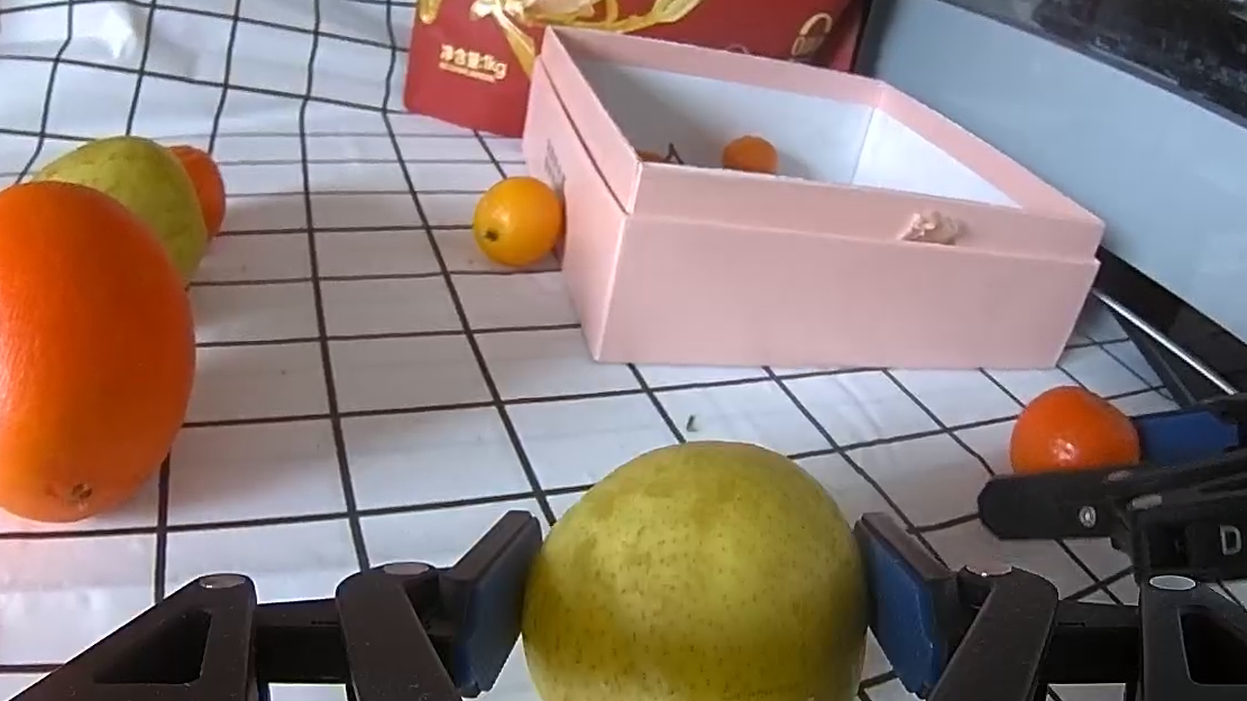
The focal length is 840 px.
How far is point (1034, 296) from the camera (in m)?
0.312
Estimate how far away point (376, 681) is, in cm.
7.3
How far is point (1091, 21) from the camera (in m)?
0.435
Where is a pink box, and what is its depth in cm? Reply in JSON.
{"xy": [690, 263], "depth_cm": 25.7}
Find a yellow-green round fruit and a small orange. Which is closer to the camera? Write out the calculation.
Yellow-green round fruit: at (697, 602), depth ~ 11.3 cm
Small orange: at (516, 228), depth ~ 29.8 cm
Compare the depths: 11.3 < 29.8
Closer to the camera: yellow-green round fruit
